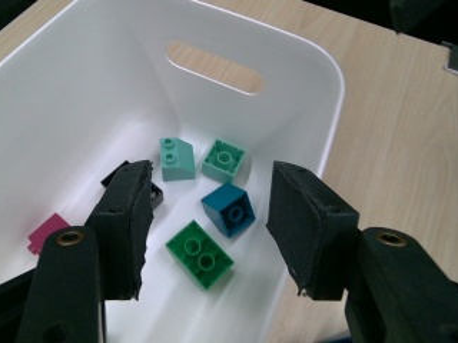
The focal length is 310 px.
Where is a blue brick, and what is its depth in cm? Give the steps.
Location: (226, 205)
Edge pixels: (216, 189), (243, 229)
Size in the image = sqrt((243 - 216)**2 + (229 - 189)**2) = 48 px
Actual size ~ 4.2 cm
Distance = focal length * actual size / size in the image = 310 * 4.2 / 48 = 27.1 cm
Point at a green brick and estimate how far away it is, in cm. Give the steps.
Location: (195, 250)
Edge pixels: (179, 233), (220, 277)
Size in the image = sqrt((220 - 179)**2 + (277 - 233)**2) = 60 px
Actual size ~ 4.7 cm
Distance = focal length * actual size / size in the image = 310 * 4.7 / 60 = 24.3 cm
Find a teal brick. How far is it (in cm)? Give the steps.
Location: (178, 169)
Edge pixels: (175, 138), (179, 179)
Size in the image = sqrt((179 - 175)**2 + (179 - 138)**2) = 41 px
Actual size ~ 3.9 cm
Distance = focal length * actual size / size in the image = 310 * 3.9 / 41 = 29.5 cm
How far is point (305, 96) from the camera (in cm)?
21.1
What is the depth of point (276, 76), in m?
0.22
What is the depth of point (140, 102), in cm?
31.3
